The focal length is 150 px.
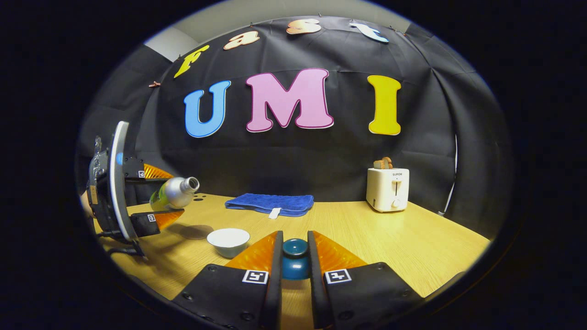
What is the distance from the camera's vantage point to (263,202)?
21.57 inches

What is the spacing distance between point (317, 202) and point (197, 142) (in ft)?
2.226

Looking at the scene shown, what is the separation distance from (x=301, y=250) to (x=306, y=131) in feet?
1.645

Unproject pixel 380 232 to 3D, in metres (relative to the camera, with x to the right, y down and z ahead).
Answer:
(0.200, 0.169, 0.271)

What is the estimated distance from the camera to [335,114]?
1.643 feet

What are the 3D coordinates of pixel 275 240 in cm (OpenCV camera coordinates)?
(-1.7, 7.5, 11.9)

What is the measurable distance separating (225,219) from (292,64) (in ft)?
2.383

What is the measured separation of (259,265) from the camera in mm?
76

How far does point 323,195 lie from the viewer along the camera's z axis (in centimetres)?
60.5

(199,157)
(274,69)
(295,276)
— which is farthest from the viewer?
(199,157)

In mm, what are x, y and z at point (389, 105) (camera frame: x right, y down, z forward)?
(362, -276, 428)

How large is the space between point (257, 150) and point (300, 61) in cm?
48.7

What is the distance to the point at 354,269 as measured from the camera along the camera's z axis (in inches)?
2.39

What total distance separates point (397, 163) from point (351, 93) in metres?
0.363

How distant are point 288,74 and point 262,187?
576 millimetres

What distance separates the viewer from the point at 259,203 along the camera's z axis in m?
0.542

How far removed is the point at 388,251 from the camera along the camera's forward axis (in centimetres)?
18.8

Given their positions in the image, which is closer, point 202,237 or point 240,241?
point 240,241

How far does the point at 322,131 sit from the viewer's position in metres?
0.532

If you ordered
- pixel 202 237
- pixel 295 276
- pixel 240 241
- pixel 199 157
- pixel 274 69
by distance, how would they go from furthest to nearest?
pixel 199 157 > pixel 274 69 > pixel 202 237 > pixel 240 241 > pixel 295 276

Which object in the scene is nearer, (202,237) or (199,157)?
(202,237)

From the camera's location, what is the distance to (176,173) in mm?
702

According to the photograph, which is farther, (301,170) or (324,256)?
(301,170)
